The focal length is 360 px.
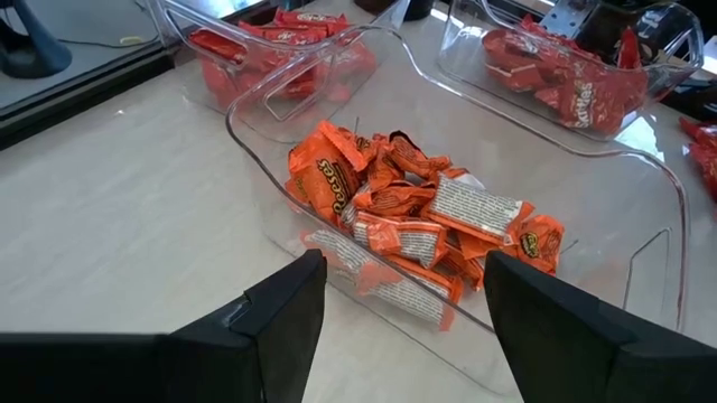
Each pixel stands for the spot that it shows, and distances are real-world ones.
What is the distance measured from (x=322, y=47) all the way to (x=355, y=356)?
21.4 centimetres

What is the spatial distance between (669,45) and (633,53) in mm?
51

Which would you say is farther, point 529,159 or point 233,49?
point 529,159

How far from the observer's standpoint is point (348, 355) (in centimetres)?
23.9

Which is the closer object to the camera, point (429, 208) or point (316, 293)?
point (316, 293)

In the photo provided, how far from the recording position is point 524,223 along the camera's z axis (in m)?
0.295

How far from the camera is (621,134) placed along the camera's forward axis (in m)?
0.436

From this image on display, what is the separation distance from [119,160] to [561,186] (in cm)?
41.2

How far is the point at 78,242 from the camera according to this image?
25.6 centimetres

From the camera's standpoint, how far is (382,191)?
27.6 cm

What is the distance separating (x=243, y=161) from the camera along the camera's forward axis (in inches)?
12.66

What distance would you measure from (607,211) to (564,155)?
0.077 m

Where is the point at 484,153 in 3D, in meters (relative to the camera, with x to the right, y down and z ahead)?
(0.128, -0.054, 0.377)

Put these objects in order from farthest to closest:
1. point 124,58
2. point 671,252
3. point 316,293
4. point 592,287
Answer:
point 124,58 → point 592,287 → point 671,252 → point 316,293

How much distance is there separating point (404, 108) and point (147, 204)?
26.8 cm

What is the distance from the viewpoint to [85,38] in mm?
390

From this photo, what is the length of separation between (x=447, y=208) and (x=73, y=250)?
266mm

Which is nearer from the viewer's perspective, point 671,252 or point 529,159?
point 671,252

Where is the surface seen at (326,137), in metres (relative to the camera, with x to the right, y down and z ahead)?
(-0.028, -0.054, 0.285)

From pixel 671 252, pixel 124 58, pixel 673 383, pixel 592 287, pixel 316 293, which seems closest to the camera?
pixel 673 383

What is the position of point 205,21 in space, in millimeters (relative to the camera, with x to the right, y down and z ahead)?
(-114, -135, 263)

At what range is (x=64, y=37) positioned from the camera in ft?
1.268

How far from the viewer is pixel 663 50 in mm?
445
